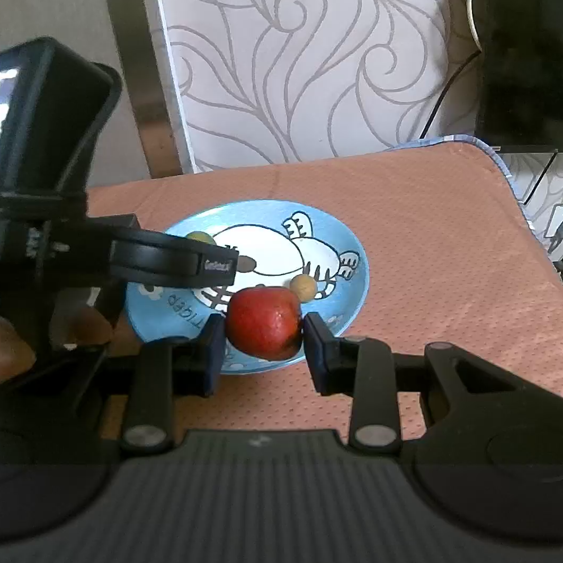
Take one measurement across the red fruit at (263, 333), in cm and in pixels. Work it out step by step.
Actual size ≈ 2.7 cm
Endpoints: (263, 287), (263, 359)
Size in the image = 359 - 287 = 72 px
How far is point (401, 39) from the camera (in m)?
0.52
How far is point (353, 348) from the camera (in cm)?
9.8
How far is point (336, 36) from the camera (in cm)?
52.7
